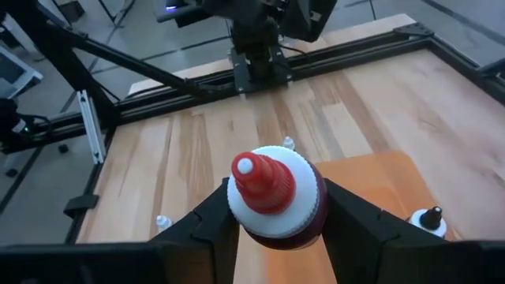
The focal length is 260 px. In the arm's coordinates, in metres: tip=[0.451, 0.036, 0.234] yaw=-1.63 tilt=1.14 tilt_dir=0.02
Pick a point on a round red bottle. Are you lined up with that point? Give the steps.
Round red bottle: at (274, 198)
Spot straight below the gripper: (278, 187)
Gap right in the picture ≈ 0.000 m
Gap up in the picture ≈ -0.021 m
Picture right, in the arm's axes = (cos(yaw), sin(yaw)) = (cos(-1.63), sin(-1.63)) = (-0.059, -0.998)
Picture up, in the arm's axes = (-sin(yaw), cos(yaw)) = (0.998, -0.059)
Move = gap right * picture right + gap up * picture up = 0.000 * (-0.059, -0.998) + (-0.021) * (0.998, -0.059) = (-0.021, 0.001) m
New position = tip + move = (0.451, 0.036) + (-0.021, 0.001) = (0.430, 0.037) m
Distance to move = sqrt((-0.021)^2 + 0.001^2) = 0.021 m
Lined up (within 0.02 m)? 0.021 >= 0.02, so no
